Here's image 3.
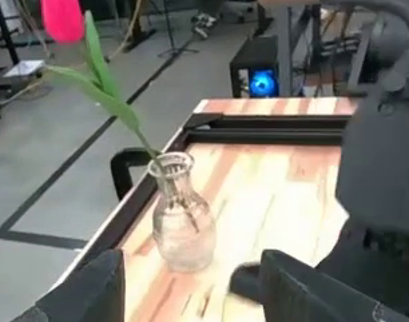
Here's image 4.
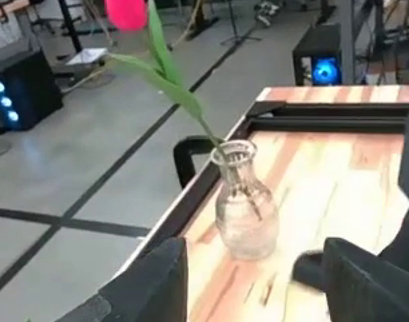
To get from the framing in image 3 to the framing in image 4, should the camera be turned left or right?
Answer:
left
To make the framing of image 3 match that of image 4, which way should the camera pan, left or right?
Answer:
left
